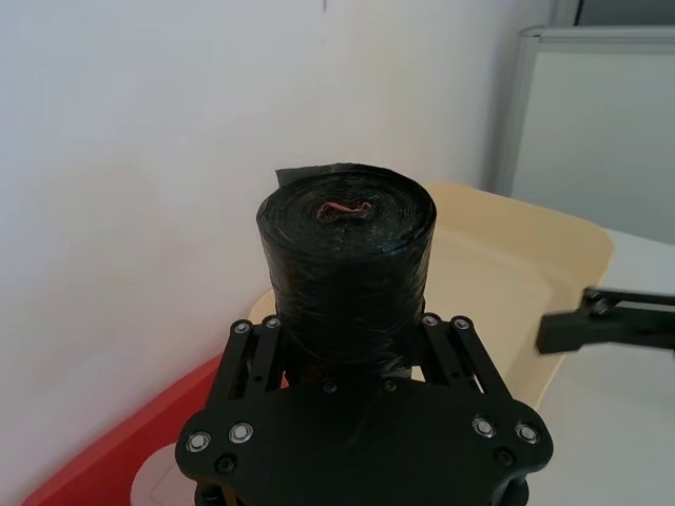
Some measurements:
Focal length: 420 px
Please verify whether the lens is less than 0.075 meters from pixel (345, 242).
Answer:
no
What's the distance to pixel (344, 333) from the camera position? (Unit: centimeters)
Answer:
approximately 12.9 centimeters
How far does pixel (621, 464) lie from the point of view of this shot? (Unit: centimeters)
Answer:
approximately 36.5 centimeters
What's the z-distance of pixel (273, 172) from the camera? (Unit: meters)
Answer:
approximately 0.408 meters
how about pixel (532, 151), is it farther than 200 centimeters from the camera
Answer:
no
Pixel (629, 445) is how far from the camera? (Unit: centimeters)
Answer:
approximately 37.9 centimeters
